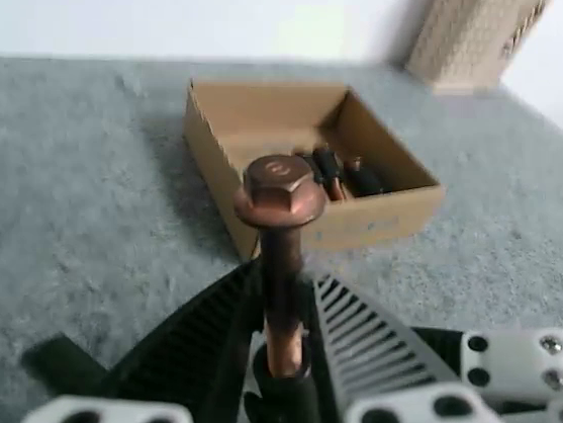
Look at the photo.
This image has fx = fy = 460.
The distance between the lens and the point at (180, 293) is 0.272 m.
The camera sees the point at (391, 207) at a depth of 0.317 m.
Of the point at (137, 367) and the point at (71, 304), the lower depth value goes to the point at (137, 367).
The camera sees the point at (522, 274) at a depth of 0.367 m.
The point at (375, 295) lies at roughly 0.309 m from the camera.
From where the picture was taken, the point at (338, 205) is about 0.290 m away.
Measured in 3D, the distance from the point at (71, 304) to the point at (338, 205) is 0.162 m.
